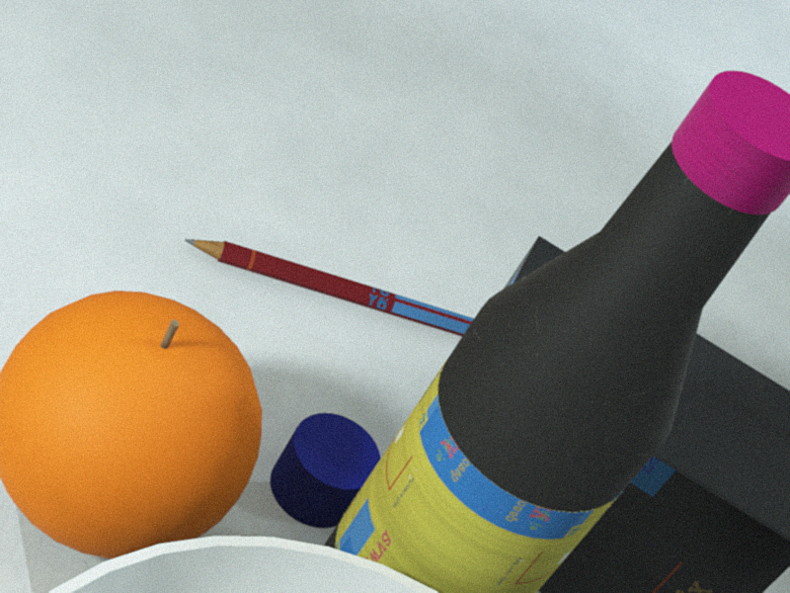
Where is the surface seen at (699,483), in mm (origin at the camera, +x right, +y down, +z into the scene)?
(96, 59, 493)

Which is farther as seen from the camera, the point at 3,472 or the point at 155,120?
the point at 155,120

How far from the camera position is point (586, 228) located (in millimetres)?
702

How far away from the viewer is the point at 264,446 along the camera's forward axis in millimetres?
540

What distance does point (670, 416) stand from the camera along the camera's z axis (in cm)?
40.5

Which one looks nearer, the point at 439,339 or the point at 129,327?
the point at 129,327

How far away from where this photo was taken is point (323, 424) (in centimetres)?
52.6

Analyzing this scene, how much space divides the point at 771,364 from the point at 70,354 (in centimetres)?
35.8

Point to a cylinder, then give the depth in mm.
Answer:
(323, 468), 513 mm

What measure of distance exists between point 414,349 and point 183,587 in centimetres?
20.5

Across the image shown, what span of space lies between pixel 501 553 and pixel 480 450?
3.5cm

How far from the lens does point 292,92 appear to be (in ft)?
2.237

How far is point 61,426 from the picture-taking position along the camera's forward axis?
435 mm

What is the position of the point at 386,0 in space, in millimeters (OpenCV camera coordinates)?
(-4, -144, 762)

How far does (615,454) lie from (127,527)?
5.60 inches

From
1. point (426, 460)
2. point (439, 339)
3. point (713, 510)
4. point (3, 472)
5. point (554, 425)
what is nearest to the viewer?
point (554, 425)

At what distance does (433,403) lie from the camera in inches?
16.70

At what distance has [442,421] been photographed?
1.368ft
